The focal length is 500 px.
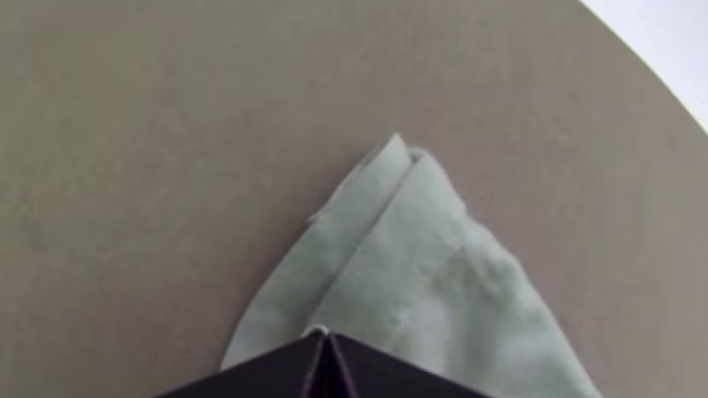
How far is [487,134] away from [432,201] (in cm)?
5.4

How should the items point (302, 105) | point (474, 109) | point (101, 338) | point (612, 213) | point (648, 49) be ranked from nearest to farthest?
point (101, 338), point (302, 105), point (474, 109), point (612, 213), point (648, 49)

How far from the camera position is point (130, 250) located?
4.61 inches

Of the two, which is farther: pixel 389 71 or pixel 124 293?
pixel 389 71

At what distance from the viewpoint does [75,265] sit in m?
0.111

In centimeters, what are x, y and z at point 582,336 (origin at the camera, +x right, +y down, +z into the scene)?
(8.9, 5.3, 17.3)

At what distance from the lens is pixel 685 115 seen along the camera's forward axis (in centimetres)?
23.7

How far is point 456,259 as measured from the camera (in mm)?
131

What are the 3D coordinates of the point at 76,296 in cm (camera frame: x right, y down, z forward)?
(-7.0, 2.4, 10.9)

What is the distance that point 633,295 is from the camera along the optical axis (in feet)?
0.625

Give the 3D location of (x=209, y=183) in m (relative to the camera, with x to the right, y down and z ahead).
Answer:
(-0.038, -0.004, 0.128)

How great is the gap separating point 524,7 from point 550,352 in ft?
0.455

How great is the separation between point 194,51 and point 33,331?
0.089 metres

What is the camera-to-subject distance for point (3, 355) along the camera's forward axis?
0.098m

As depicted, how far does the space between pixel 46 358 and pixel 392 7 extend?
15.2 cm

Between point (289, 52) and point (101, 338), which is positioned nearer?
point (101, 338)

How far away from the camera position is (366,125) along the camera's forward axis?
15.0 cm

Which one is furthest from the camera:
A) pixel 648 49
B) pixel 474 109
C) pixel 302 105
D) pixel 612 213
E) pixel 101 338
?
pixel 648 49

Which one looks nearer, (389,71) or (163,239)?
(163,239)

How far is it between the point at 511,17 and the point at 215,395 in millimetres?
180

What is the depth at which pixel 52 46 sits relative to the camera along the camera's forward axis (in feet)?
0.381

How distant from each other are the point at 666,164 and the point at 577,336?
0.112 meters

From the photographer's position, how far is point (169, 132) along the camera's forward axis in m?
0.126
